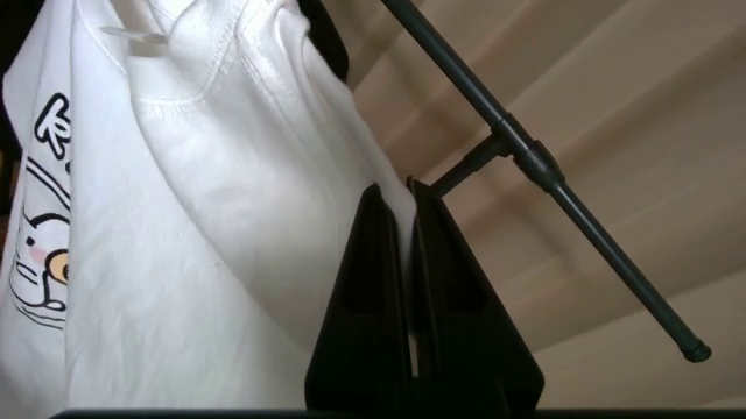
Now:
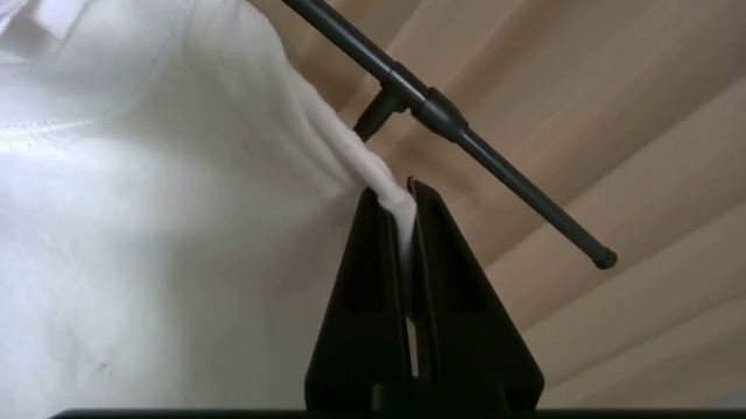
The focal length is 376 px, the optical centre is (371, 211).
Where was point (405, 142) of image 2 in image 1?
[509, 195]
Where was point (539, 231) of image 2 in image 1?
[633, 316]
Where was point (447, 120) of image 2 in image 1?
[544, 170]
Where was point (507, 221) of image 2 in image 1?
[599, 297]
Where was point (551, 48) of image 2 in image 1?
[678, 130]
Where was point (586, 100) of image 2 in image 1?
[711, 189]
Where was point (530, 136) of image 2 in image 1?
[640, 214]
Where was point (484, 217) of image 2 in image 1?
[574, 285]
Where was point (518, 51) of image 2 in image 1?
[640, 128]
